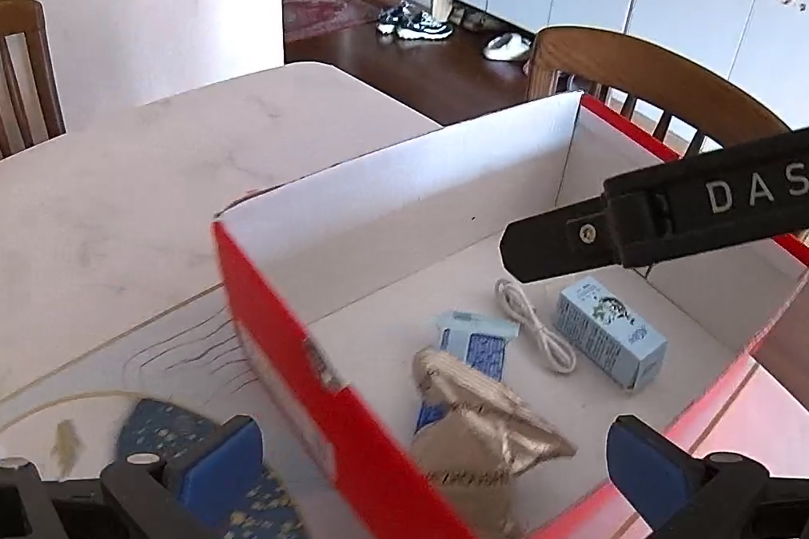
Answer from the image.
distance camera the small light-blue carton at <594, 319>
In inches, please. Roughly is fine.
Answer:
14 inches.
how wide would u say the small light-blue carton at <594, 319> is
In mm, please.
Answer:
39 millimetres.
